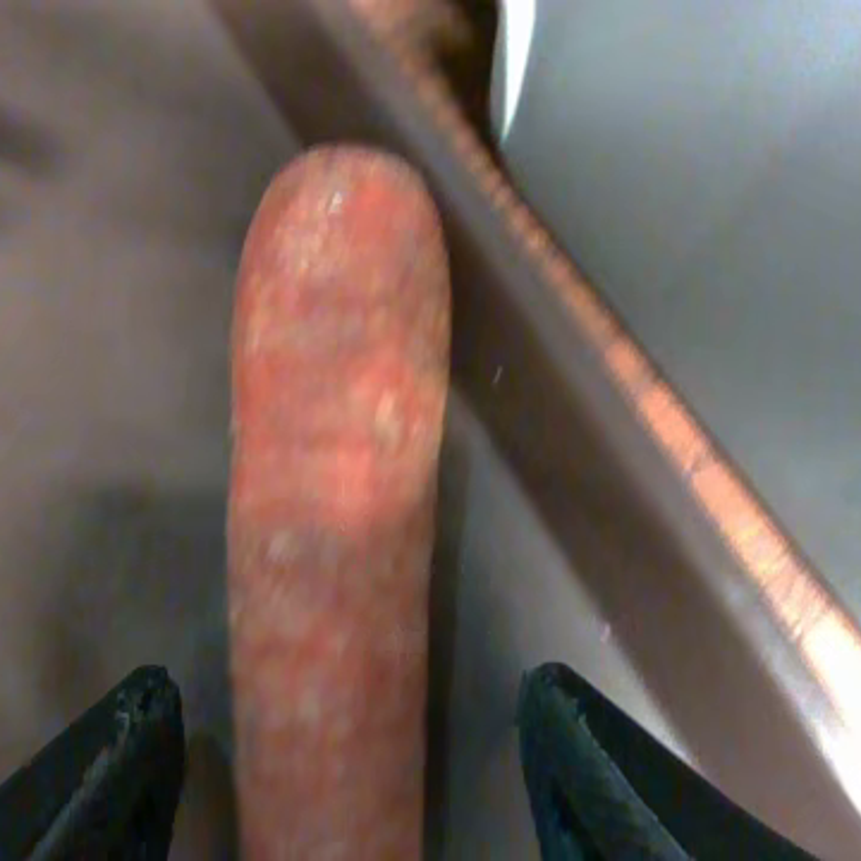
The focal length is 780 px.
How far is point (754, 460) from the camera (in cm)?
10.1
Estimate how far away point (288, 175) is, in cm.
9.3
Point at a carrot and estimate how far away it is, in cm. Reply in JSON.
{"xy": [340, 331], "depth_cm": 8.5}
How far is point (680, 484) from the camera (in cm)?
9.7
